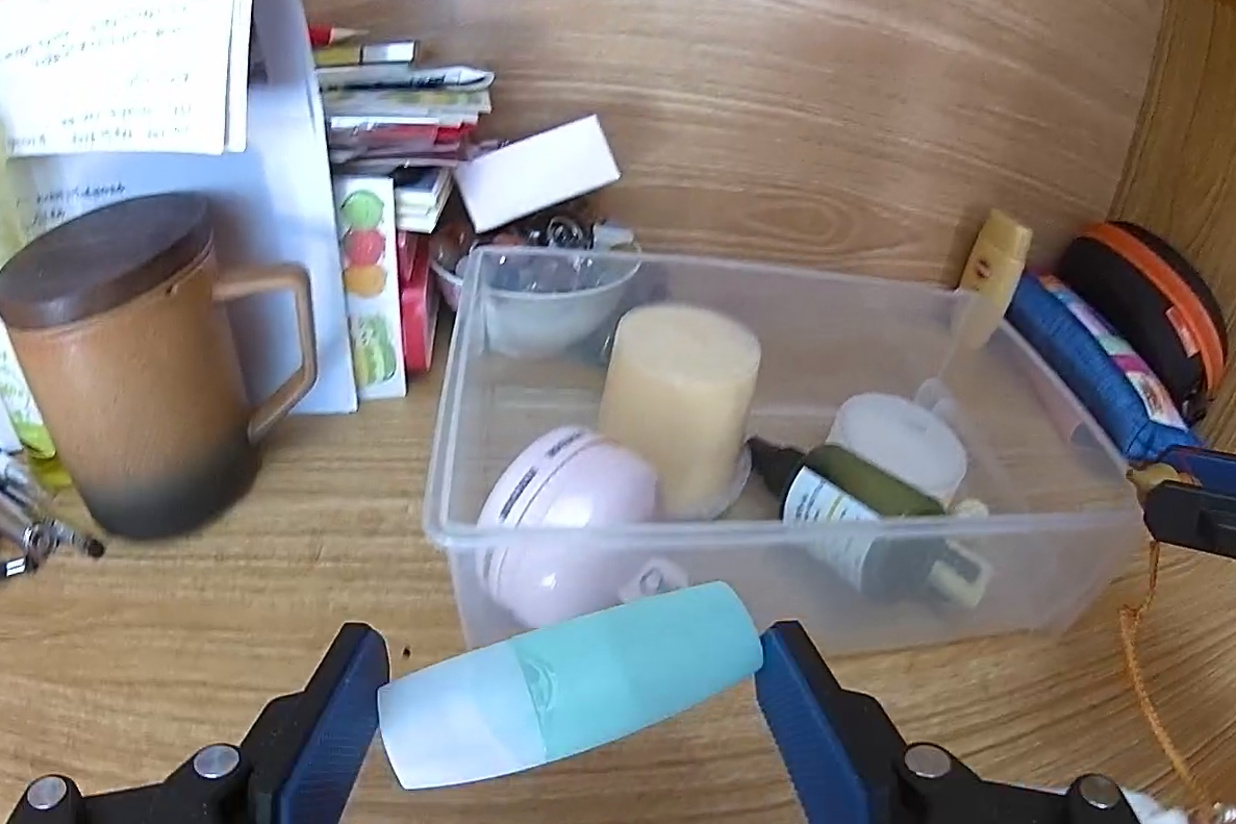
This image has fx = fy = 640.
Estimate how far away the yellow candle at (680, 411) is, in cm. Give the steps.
True size ≈ 5.1 cm
Endpoints: (603, 396), (745, 424)
Size in pixels = sqrt((745 - 603)^2 + (424 - 396)^2) = 145 px
Distance from the camera = focal length * true size / size in pixels = 640 * 5.1 / 145 = 22.5 cm
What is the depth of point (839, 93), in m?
0.314
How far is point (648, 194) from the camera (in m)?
0.352
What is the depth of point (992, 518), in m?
0.159
